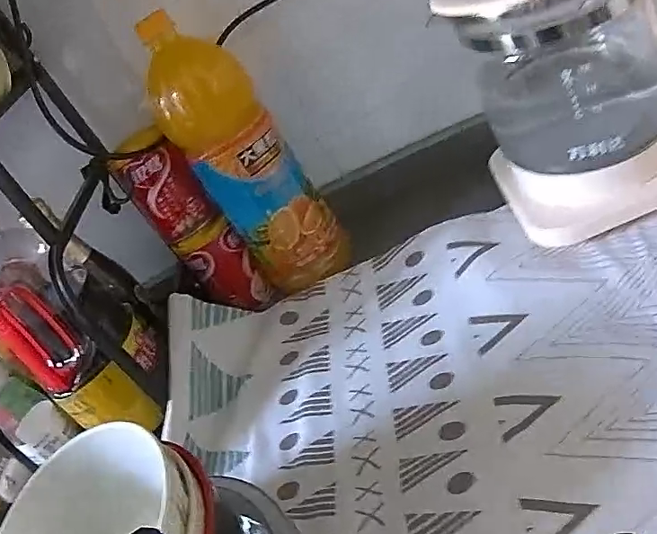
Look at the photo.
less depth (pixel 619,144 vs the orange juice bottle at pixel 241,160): Pixel 619,144
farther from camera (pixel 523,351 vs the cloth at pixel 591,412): Pixel 523,351
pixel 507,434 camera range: 383 mm
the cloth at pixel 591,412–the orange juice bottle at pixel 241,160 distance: 327 mm
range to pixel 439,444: 403 mm
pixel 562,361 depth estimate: 404 mm
